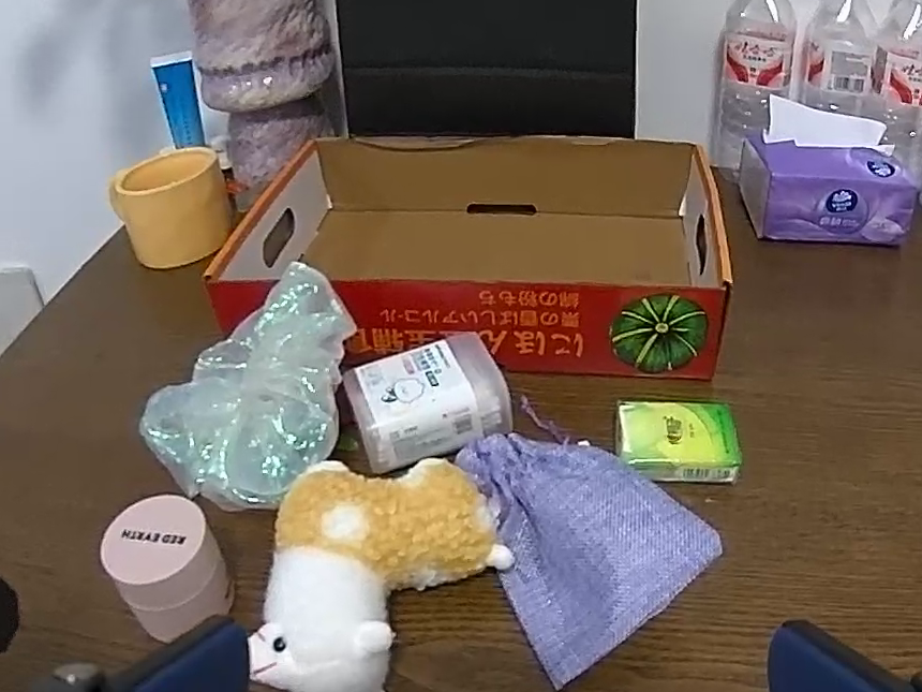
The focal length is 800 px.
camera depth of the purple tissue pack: 59 cm
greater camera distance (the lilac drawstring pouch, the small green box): the small green box
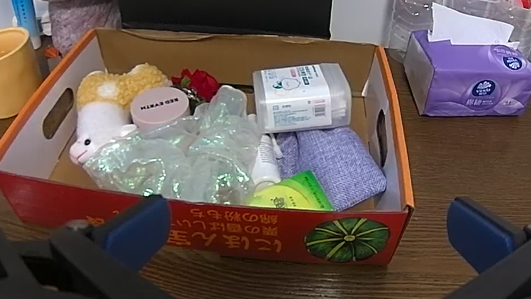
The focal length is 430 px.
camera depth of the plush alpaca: 36 cm
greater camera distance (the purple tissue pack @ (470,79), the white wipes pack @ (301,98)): the purple tissue pack
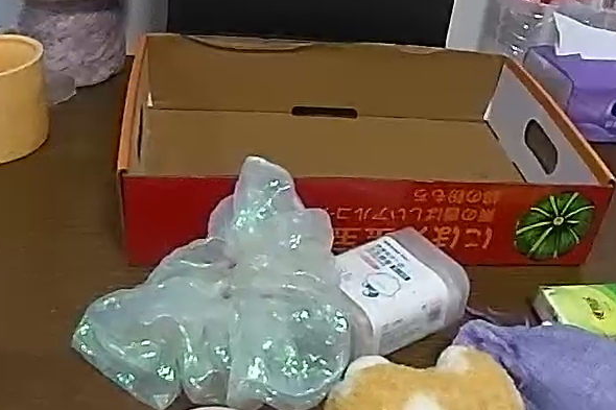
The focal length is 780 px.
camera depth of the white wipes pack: 44 cm
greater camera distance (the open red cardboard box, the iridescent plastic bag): the open red cardboard box
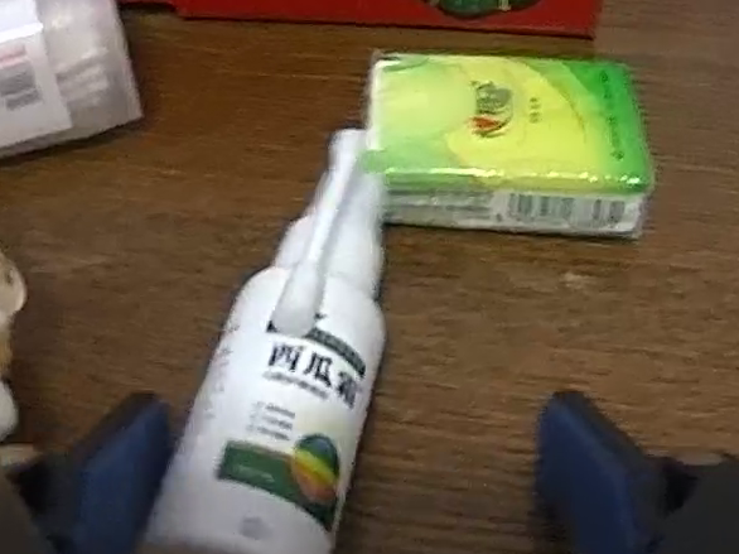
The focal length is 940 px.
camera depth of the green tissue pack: 21 cm
